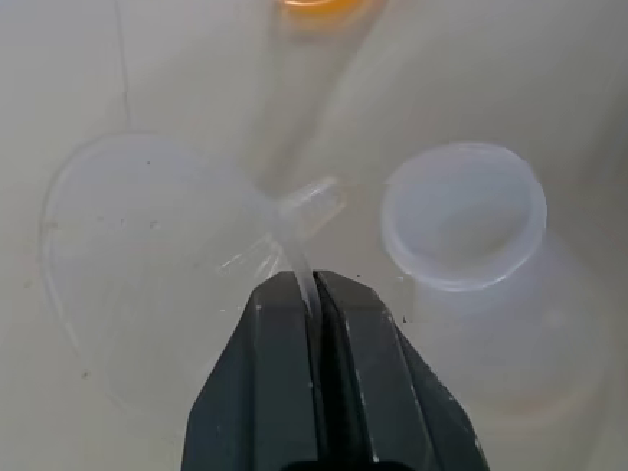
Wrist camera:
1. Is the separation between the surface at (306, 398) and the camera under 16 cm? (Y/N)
Y
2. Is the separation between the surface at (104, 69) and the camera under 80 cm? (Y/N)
Y
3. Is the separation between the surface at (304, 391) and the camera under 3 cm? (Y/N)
N
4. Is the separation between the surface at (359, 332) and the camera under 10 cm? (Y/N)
Y
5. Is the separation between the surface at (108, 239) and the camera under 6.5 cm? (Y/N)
N
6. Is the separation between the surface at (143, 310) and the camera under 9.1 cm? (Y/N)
N
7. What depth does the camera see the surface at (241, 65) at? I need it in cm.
approx. 34.6 cm
